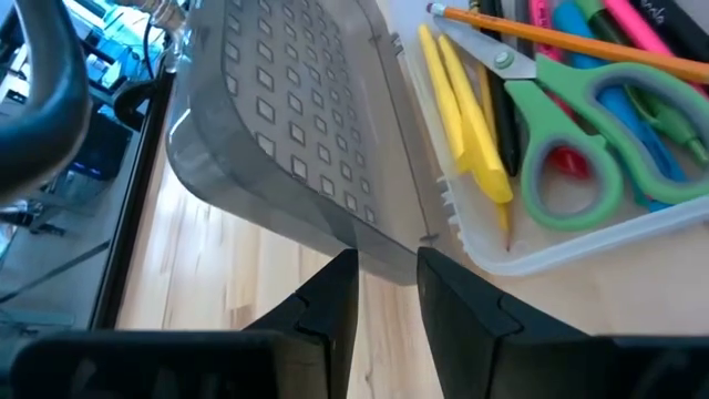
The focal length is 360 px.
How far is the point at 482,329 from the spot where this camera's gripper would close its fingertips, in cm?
4.9

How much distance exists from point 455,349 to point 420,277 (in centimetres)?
2.5

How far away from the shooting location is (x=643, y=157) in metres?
0.148

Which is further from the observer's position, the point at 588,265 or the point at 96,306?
the point at 96,306

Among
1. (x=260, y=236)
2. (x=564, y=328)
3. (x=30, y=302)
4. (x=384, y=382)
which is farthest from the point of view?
(x=30, y=302)

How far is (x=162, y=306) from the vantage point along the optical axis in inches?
13.84

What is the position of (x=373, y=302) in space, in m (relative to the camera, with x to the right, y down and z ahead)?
(0.010, 0.061, 0.219)

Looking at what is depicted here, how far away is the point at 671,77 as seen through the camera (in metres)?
0.151

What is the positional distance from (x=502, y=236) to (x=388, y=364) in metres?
0.094

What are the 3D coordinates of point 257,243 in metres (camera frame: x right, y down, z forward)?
(-0.084, 0.034, 0.303)

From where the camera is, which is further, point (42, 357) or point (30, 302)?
point (30, 302)

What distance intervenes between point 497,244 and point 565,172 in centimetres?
5.1

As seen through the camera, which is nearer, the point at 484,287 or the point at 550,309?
the point at 484,287

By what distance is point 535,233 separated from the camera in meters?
0.178

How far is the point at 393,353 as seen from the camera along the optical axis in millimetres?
200

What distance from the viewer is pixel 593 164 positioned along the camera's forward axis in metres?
0.160

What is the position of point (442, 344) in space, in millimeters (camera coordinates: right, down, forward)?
(20, 33, 83)

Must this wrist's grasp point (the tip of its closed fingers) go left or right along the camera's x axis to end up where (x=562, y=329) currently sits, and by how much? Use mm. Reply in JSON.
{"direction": "right", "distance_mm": 24}

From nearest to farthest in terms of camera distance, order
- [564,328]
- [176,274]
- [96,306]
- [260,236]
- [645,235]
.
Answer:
[564,328] < [645,235] < [260,236] < [176,274] < [96,306]

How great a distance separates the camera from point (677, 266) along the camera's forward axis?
0.474 ft

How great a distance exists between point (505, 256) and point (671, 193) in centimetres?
7.0

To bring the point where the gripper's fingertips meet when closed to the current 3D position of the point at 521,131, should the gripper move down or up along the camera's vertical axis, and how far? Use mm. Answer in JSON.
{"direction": "up", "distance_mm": 58}

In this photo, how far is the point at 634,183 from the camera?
15.6cm

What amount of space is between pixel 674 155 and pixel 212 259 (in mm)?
334

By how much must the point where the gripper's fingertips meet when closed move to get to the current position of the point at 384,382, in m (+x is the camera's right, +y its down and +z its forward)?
(0.005, 0.080, 0.087)

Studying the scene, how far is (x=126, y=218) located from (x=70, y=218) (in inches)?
134.37

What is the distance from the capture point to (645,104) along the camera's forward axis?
159 millimetres
